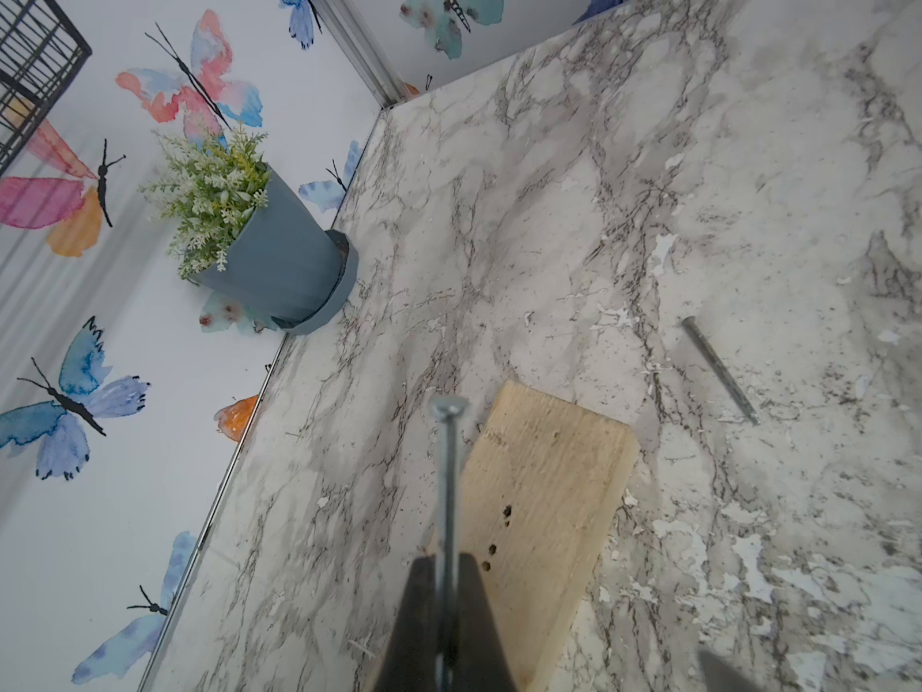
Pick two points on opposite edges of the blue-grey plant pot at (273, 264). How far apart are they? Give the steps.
Actual span ≈ 12.1 cm
Edges: (242, 232), (343, 305)
Span in pixels = √((343 - 242)² + (305 - 232)²) = 125 px
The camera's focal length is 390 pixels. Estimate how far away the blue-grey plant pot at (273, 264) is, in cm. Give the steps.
Depth = focal length · actual span / span in pixels = 390 · 12.1 / 125 = 37.8 cm
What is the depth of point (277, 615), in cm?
32.2
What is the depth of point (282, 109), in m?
0.503
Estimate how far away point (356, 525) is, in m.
0.317
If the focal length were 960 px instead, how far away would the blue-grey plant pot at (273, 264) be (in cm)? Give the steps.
Depth = focal length · actual span / span in pixels = 960 · 12.1 / 125 = 92.9 cm
